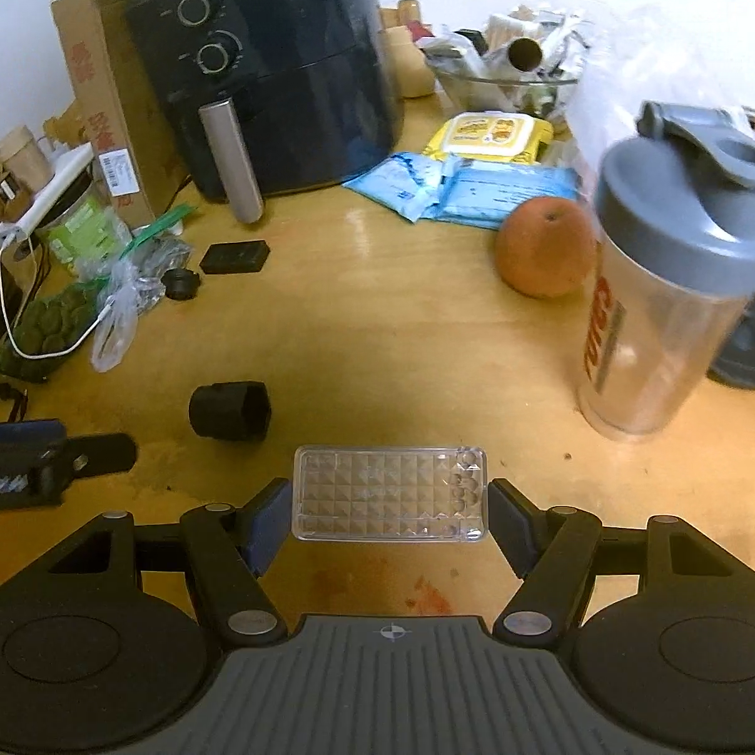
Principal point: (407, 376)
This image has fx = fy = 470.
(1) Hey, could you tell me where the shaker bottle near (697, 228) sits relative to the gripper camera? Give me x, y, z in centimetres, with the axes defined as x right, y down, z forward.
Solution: (10.9, -5.3, 13.6)
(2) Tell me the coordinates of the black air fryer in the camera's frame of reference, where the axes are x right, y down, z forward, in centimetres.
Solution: (-10.8, -31.5, 33.2)
